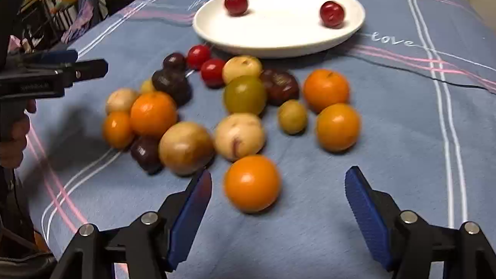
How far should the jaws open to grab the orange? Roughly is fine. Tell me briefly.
To fit around the orange, the fingers should spread 4 cm.

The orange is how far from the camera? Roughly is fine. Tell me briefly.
From the lens, the orange is about 14 cm away.

